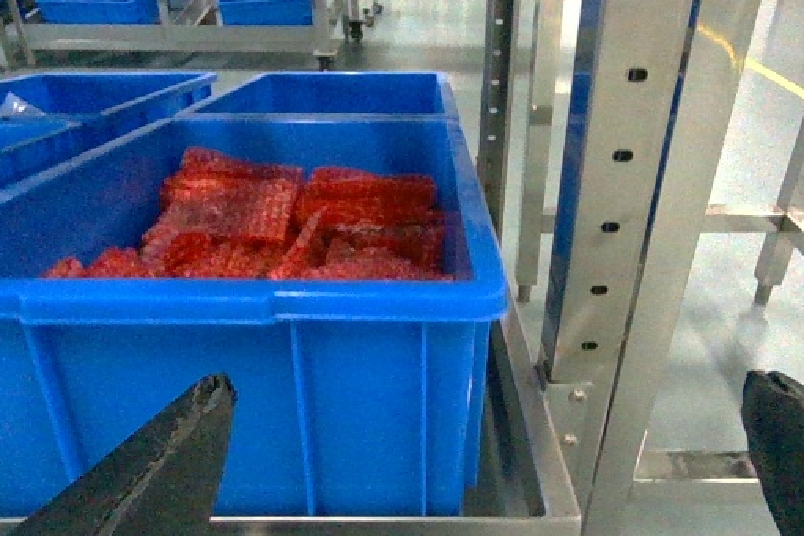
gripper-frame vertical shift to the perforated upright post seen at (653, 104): 3.7 cm down
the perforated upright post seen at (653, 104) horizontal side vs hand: right
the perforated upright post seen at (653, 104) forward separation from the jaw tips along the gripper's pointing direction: 29.1 cm
